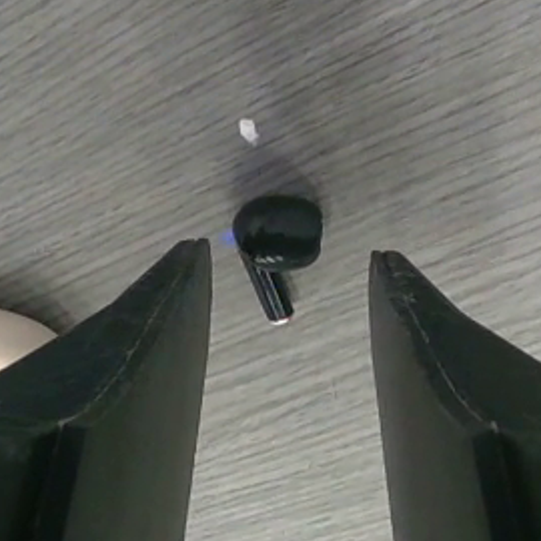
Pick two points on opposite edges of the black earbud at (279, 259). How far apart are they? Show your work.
True size ≈ 1.5 cm
Edge pixels: (241, 259), (315, 259)
Size in pixels = 315 − 241 = 74 px
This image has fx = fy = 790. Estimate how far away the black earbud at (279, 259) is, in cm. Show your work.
Distance from the camera = focal length × true size ÷ size in pixels = 790 × 1.5 ÷ 74 = 16.0 cm
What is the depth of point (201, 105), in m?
0.152
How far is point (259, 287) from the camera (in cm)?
16.3
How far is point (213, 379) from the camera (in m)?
0.183
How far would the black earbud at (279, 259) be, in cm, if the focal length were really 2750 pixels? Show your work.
Distance from the camera = focal length × true size ÷ size in pixels = 2750 × 1.5 ÷ 74 = 55.7 cm
